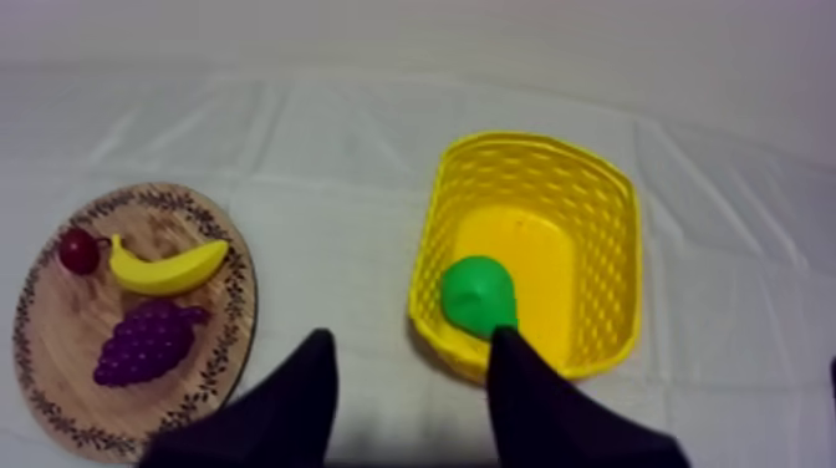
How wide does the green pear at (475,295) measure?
about 6.3 centimetres
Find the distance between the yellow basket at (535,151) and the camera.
about 42.6 centimetres
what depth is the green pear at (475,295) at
about 38.5 centimetres
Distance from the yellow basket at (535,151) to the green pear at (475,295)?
about 14.3 centimetres
